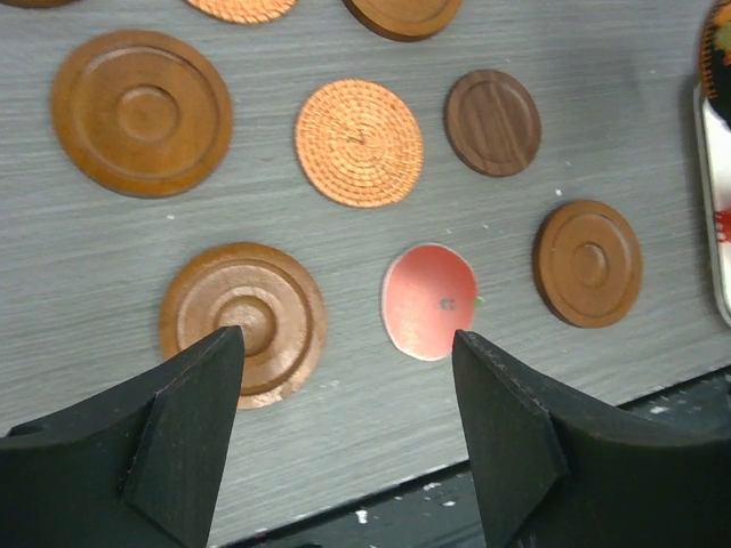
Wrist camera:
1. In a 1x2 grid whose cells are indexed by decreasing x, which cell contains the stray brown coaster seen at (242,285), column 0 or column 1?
column 1
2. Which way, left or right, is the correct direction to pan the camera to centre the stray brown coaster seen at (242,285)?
left
